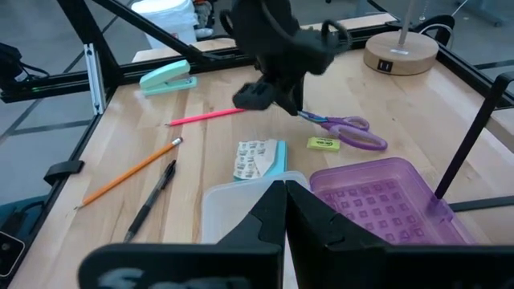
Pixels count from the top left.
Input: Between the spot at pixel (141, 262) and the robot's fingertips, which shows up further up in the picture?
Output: the robot's fingertips
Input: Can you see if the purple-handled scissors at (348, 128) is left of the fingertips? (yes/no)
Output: no
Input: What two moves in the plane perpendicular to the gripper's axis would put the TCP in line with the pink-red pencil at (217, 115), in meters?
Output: left: 0.089 meters, then down: 0.062 meters
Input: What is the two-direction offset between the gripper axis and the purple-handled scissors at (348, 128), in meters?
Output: right: 0.130 meters, then down: 0.060 meters
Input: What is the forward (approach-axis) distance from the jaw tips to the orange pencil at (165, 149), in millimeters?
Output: 310 millimeters
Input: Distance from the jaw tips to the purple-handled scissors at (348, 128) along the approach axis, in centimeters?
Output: 29.2 centimeters
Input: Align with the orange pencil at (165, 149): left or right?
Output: left
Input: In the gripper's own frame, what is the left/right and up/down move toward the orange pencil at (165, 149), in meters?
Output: left: 0.168 meters, then down: 0.104 meters
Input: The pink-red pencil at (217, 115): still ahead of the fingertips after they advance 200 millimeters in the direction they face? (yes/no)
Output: yes
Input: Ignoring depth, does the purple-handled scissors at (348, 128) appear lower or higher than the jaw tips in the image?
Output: higher
